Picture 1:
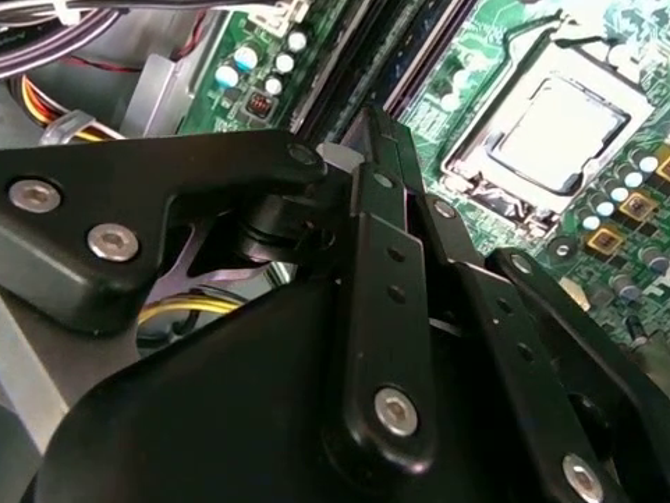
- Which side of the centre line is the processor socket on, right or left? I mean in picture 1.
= right
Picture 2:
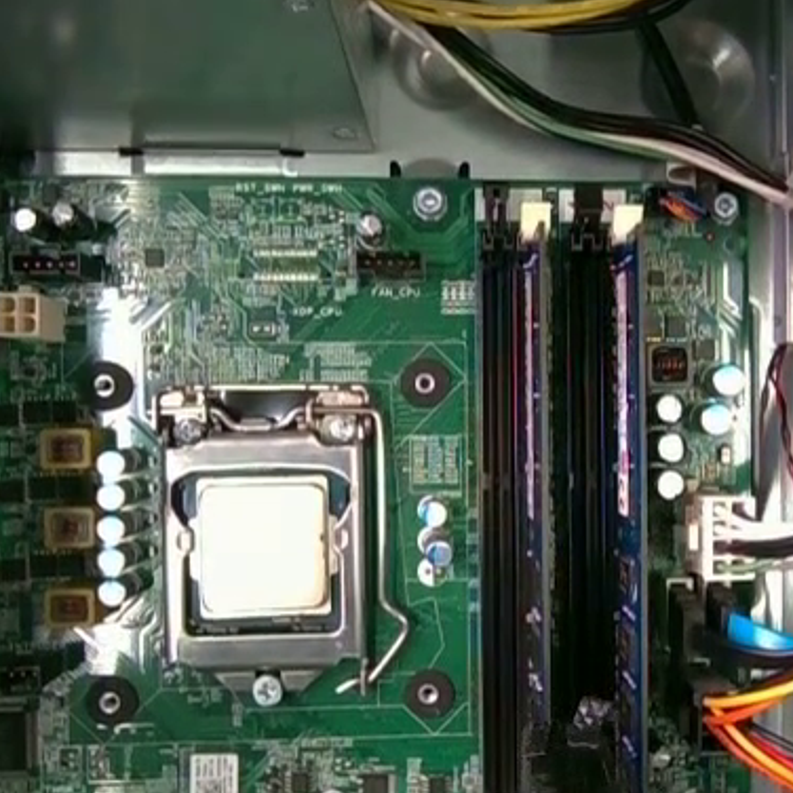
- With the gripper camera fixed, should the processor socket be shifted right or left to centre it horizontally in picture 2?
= right
